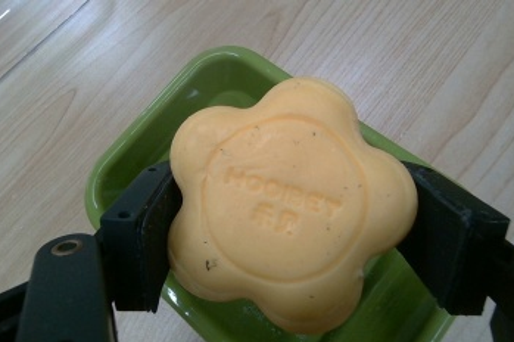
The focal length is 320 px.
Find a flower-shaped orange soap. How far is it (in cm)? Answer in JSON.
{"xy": [301, 196], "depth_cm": 6.3}
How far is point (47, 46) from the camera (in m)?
0.19
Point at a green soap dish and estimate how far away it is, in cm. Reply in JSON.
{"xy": [398, 323], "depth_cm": 10.6}
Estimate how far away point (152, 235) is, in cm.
6.8
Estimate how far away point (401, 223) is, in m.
0.07
